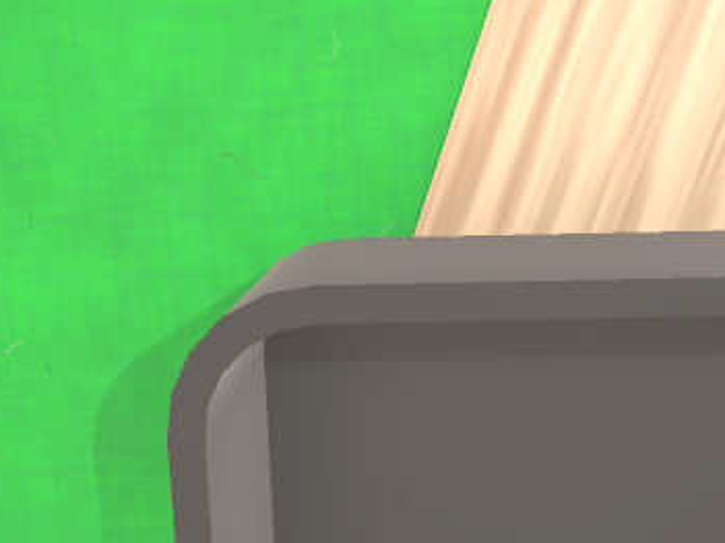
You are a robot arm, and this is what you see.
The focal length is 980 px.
Taking depth into account, the point at (581, 155) and the point at (521, 230) are 3 cm apart.
The segment joining the point at (643, 9) and the point at (432, 118) has a length of 6 cm.
The direct distance between the point at (352, 329) and the point at (248, 440) works out to 5 cm.
